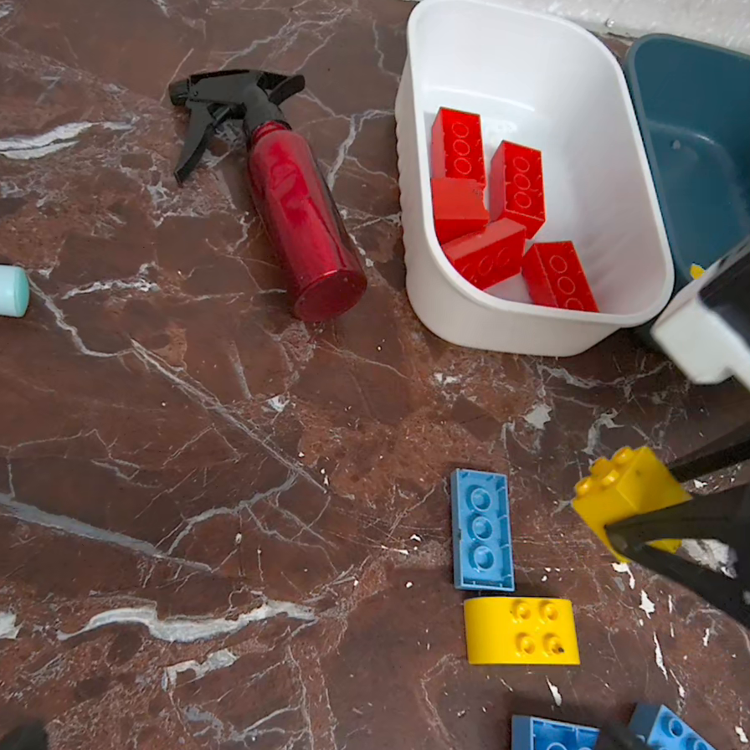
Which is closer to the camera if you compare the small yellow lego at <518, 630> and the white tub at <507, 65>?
That's the small yellow lego.

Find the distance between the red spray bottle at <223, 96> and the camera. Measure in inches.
Close to 14.9 inches.

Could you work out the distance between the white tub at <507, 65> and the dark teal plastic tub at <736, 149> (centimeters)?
Best guess: 22.3 centimeters.

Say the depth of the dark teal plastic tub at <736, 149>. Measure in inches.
19.2 inches or so.

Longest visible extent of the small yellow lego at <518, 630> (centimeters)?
I'd put the small yellow lego at <518, 630> at 5.8 centimeters.

